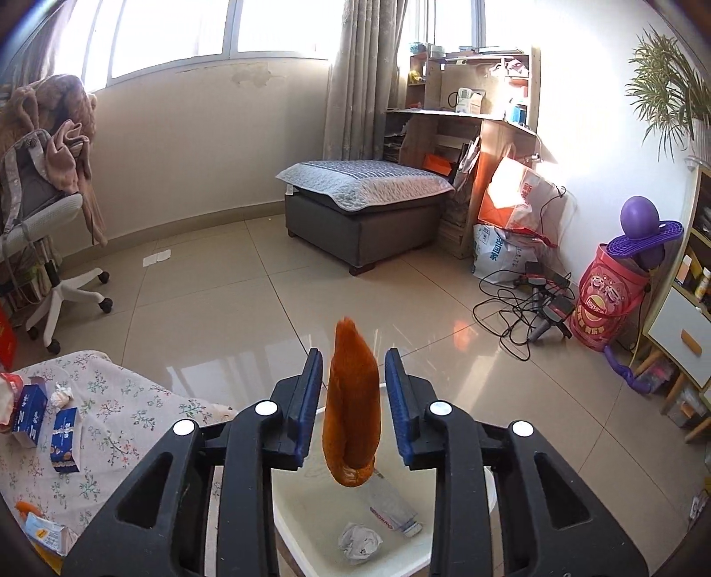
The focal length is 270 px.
**In terms of distance to the camera, which is greater: the spot at column 521, row 367 or the spot at column 489, row 206?**
spot at column 489, row 206

**So how much further back is the spot at column 312, row 95 than the spot at column 565, row 152, then (cm)? Digits only.**
54.8

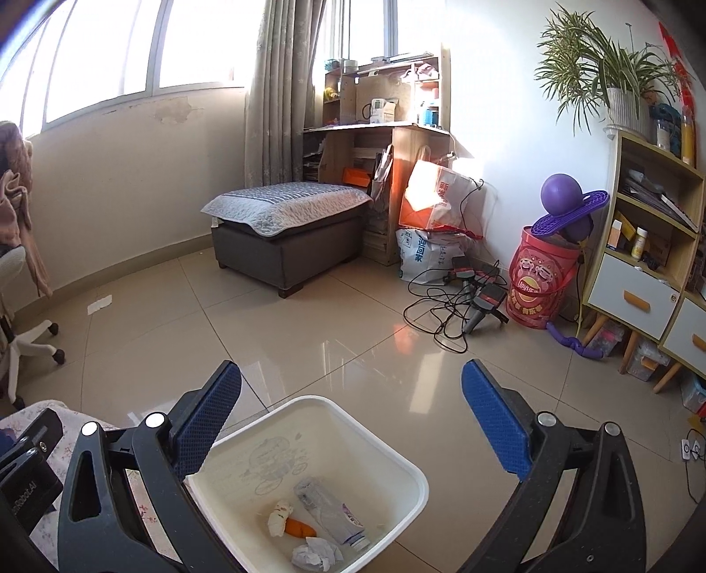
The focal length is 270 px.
**In terms of distance to the camera, which is greater: the spot at column 193, row 259 or the spot at column 322, row 249?**
spot at column 193, row 259

**So how much further back is the spot at column 402, row 108 than the spot at column 357, row 347, then (cm)? Digits only.**
54.1

